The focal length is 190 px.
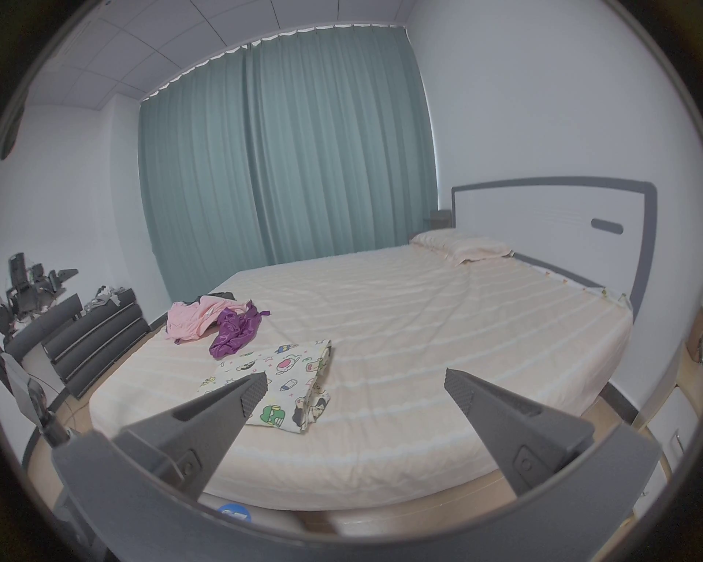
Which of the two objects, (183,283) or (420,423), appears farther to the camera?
(183,283)

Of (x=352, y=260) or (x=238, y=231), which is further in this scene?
(x=238, y=231)

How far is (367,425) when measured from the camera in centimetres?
27.7

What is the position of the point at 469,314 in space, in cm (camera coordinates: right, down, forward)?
(36.2, 10.0, 52.1)

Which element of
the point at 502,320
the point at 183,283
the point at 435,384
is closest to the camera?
the point at 435,384

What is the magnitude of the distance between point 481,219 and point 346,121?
4.738ft

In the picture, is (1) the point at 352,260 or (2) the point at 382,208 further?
(2) the point at 382,208

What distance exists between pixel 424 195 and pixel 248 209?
1.748 metres

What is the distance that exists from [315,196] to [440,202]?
48.23 inches

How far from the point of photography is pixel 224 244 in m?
1.719

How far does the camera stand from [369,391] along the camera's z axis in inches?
13.50

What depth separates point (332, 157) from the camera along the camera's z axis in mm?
1539

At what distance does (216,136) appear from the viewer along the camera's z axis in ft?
4.393

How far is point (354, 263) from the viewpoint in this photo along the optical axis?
1.239 meters

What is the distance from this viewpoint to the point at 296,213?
5.537 ft

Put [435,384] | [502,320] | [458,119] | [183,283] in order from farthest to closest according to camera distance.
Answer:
[183,283] > [458,119] > [502,320] > [435,384]

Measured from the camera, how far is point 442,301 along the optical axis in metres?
0.623

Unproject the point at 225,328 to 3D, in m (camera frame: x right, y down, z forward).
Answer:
(-0.422, 0.155, 0.559)

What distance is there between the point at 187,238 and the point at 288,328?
6.565 feet

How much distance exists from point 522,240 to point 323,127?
1797mm

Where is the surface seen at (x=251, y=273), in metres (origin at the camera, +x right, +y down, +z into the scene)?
(-0.813, -0.072, 1.439)

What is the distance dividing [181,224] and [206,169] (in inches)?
25.99

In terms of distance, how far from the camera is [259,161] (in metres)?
1.475
